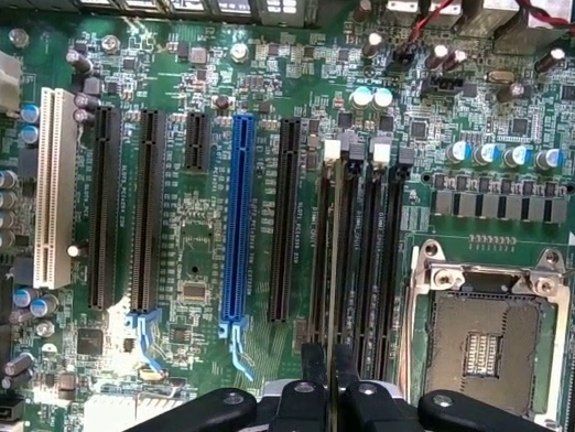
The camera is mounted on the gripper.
Query: How far away does the spot at pixel (x=185, y=314) sit from the point where this was shot, in cm?
Result: 19.7
Query: In this picture, how far from the camera is the spot at pixel (x=436, y=67), in cm?
Result: 19.4
Query: Relative to the spot at pixel (x=566, y=23), how far back does the square processor socket at (x=485, y=345) sit, in cm?
Result: 3.2
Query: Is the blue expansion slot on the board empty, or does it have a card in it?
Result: The blue expansion slot is empty, with no card plugged into it.
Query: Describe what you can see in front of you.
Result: I see a green computer motherboard with a row of long expansion slots, several memory slots and a metal-framed processor socket on the right. Small capacitors and chips are scattered all over the board. The black fingers of my gripper reach in from the bottom, over the lower end of the memory slots.
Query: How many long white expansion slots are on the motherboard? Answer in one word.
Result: One
Query: Quick check: how far is the square processor socket at (x=485, y=345) from the spot at pixel (x=197, y=42), in cm?
Result: 18.9
